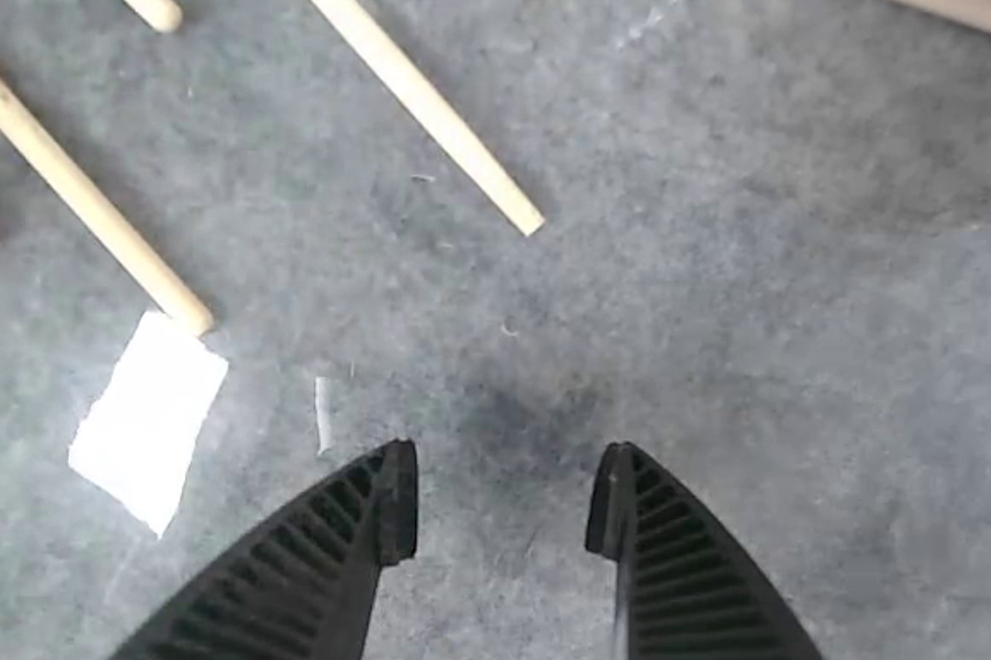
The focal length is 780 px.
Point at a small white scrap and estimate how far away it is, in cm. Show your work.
Pixel: (131, 448)
Endpoints: (113, 494), (200, 344)
Size in pixels = √((200 − 113)² + (494 − 344)²) = 173 px
Physical size ≈ 3.5 cm
Distance = focal length × physical size / size in pixels = 780 × 3.5 / 173 = 15.8 cm
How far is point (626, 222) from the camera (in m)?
0.138
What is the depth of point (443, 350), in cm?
14.4
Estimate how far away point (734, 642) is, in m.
0.084
